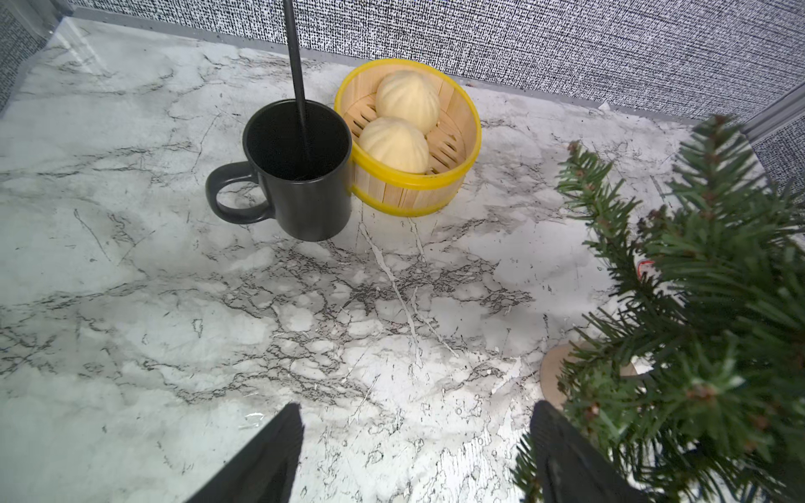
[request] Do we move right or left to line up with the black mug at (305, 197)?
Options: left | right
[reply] left
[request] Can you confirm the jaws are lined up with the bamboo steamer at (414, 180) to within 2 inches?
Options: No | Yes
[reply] Yes
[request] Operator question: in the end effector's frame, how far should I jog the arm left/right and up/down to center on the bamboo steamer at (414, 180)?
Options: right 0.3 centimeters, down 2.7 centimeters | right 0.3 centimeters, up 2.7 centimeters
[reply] right 0.3 centimeters, up 2.7 centimeters
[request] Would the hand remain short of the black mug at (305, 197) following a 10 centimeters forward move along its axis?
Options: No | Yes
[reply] Yes
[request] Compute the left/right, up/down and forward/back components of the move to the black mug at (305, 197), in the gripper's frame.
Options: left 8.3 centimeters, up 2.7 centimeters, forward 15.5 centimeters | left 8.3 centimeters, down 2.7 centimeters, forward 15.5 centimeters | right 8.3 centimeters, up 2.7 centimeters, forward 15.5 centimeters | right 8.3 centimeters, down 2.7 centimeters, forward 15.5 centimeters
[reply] left 8.3 centimeters, up 2.7 centimeters, forward 15.5 centimeters
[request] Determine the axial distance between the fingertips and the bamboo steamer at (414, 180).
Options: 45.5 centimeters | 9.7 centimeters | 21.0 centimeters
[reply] 21.0 centimeters
